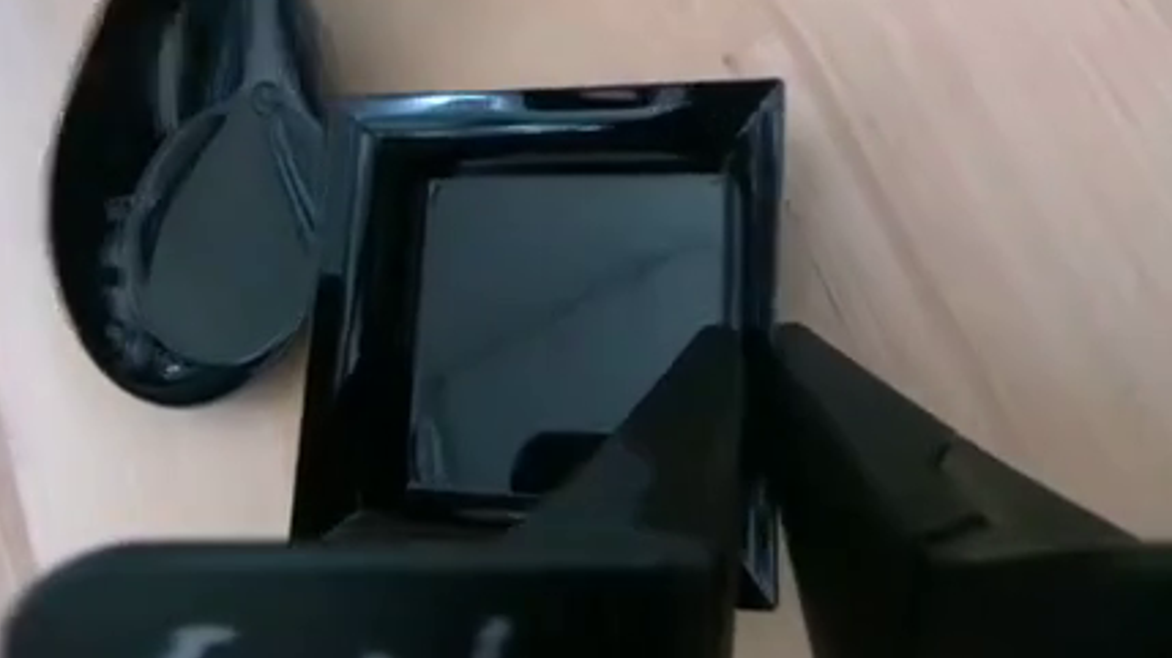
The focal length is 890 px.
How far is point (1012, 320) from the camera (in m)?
0.119
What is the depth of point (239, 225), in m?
0.139
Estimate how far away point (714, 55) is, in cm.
13.4
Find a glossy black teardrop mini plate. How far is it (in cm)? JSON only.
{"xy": [189, 151], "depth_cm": 14.2}
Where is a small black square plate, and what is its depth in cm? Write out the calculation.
Position in the image: (547, 222)
Edge pixels: (315, 311), (771, 311)
Size in pixels = 771 - 315 = 456 px
Real size: about 6.1 cm
Distance from the camera = focal length * real size / size in pixels = 890 * 6.1 / 456 = 11.9 cm
